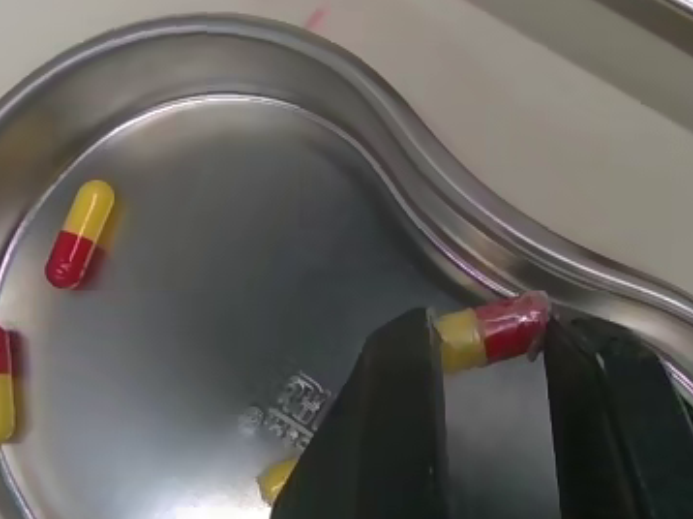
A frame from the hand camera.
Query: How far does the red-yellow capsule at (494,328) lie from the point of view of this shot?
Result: 10.1 centimeters.
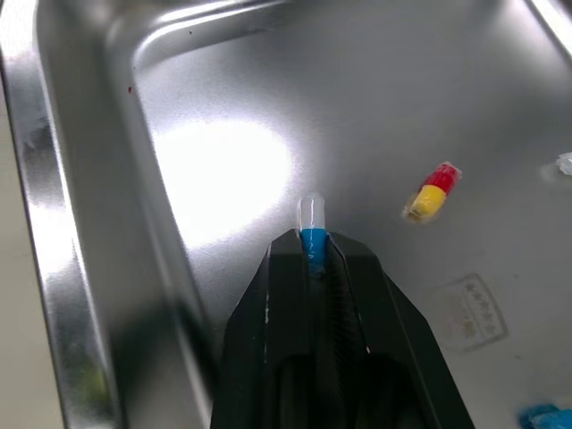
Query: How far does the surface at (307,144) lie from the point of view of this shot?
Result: 12.0 centimeters.
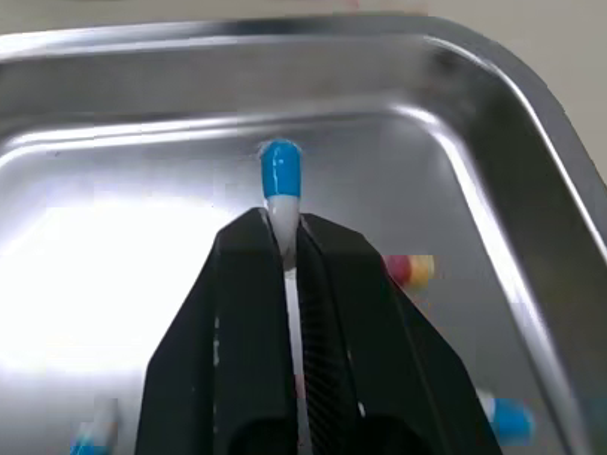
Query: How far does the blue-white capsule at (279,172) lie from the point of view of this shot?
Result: 10.5 centimeters.
